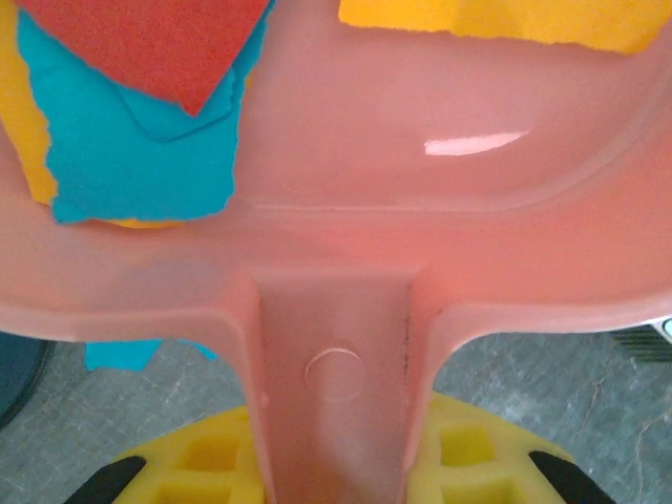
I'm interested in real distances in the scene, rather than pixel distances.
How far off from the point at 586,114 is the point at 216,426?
8.5 cm

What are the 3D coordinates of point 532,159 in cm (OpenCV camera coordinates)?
(3.7, -1.7, 7.6)

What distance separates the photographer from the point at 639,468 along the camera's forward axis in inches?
15.66

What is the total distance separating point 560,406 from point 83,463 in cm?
42.6

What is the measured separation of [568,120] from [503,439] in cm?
5.6

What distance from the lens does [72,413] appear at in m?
0.334

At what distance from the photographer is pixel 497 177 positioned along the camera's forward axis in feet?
0.252

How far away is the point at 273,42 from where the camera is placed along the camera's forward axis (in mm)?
69

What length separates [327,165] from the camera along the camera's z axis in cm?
7.6

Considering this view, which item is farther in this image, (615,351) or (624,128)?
(615,351)

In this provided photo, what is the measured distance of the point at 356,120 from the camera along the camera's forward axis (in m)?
0.074

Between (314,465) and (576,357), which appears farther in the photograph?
(576,357)

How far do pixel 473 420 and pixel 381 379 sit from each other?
0.81 inches

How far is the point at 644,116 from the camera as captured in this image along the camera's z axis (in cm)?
7.1

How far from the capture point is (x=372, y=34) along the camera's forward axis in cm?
6.9

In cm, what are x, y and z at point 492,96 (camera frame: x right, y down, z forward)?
(2.9, -2.8, 7.3)

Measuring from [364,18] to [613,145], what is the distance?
5.0cm

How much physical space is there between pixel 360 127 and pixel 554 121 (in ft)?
0.115

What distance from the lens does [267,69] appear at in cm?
7.0

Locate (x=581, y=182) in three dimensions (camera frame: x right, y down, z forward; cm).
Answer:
(4.6, -1.3, 7.5)

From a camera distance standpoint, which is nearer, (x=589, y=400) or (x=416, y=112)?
(x=416, y=112)
